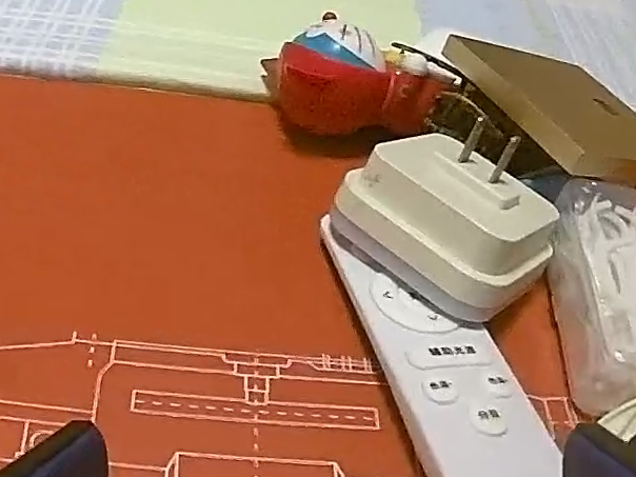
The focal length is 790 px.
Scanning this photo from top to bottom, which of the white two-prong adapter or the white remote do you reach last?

the white remote

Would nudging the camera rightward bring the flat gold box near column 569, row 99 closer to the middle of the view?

yes

